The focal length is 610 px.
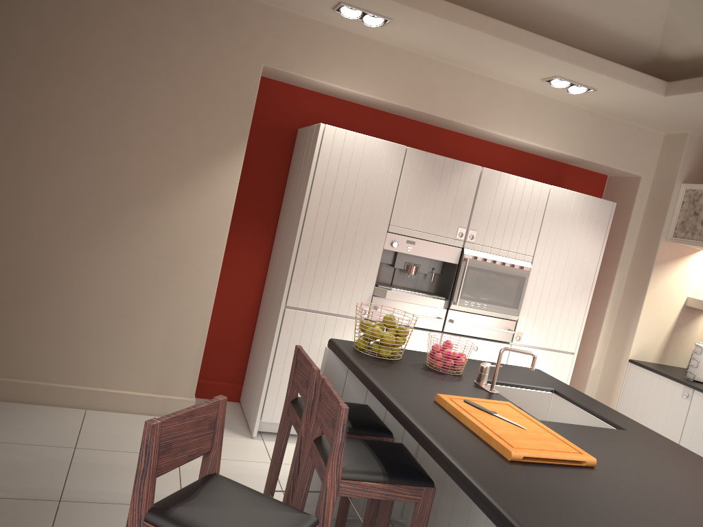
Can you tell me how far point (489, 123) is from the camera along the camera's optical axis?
484 cm

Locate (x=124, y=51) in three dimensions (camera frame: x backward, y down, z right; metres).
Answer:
(-3.98, -1.36, -1.48)

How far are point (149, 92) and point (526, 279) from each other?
3.08m

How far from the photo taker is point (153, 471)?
1.78 meters

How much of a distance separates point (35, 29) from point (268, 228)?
2069 millimetres

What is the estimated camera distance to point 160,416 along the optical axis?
4369mm

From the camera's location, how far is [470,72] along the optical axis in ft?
15.5

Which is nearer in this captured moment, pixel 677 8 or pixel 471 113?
pixel 677 8

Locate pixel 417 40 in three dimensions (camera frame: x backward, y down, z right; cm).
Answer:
(-429, -155, 47)

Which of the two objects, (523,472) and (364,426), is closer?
(523,472)

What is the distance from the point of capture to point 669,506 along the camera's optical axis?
2.00 metres

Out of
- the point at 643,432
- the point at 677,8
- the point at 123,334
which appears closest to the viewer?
the point at 643,432

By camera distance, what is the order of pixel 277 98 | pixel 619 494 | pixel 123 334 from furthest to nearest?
pixel 277 98, pixel 123 334, pixel 619 494

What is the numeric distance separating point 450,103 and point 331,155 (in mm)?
1158

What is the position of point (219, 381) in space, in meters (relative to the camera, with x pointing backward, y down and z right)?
(-4.94, 0.98, -1.07)

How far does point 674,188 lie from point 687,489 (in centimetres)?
362

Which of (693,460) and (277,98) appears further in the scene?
(277,98)

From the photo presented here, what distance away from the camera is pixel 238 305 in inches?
193

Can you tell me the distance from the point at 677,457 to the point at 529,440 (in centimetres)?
81

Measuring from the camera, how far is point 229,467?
12.5ft

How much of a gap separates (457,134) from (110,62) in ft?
9.18

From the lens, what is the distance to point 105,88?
13.0 ft

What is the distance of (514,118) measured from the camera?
4904mm
